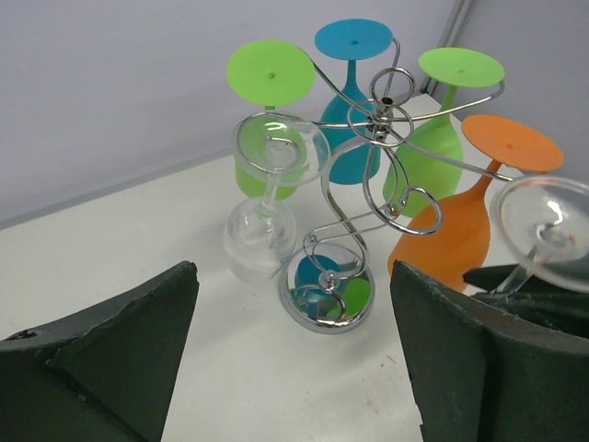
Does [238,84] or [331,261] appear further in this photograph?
[331,261]

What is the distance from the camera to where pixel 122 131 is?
0.60m

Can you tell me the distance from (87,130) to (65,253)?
0.649 ft

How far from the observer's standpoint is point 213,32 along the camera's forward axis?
552mm

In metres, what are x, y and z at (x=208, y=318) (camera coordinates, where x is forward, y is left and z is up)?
(0.520, 0.125, -0.135)

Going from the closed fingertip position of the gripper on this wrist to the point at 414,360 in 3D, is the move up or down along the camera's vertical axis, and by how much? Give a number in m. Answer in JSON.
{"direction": "down", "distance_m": 0.027}

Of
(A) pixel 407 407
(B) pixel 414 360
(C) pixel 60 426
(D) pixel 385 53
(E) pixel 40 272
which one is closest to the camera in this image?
(C) pixel 60 426

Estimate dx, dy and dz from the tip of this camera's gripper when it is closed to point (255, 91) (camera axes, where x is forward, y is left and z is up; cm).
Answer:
(15.1, 3.3, 12.9)

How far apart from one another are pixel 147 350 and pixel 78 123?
1.864ft

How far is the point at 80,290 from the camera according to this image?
1.739 feet

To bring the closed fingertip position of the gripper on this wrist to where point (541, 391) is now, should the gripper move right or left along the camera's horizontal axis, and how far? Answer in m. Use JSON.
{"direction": "right", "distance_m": 0.040}

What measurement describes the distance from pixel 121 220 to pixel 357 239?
16.03 inches

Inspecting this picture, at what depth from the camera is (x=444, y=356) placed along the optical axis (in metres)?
0.10

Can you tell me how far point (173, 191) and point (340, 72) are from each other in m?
0.42

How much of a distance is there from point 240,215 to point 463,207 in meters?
0.20

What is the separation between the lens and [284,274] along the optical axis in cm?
55.3

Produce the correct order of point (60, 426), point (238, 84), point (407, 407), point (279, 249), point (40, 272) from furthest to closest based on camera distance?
1. point (40, 272)
2. point (407, 407)
3. point (279, 249)
4. point (238, 84)
5. point (60, 426)

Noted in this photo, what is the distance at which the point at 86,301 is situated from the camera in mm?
521

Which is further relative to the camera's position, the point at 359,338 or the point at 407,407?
the point at 359,338

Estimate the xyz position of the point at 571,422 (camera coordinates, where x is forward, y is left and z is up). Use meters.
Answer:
(0.056, -0.043, -0.031)

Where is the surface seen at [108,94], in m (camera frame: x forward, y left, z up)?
(0.539, 0.282, 0.196)

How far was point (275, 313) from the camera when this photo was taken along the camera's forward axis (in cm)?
53.1

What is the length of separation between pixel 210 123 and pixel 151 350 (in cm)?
62.8

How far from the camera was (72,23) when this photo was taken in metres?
0.45

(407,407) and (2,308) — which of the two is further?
(2,308)

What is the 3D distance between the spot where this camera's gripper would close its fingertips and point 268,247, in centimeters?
20.1

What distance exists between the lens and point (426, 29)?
780 mm
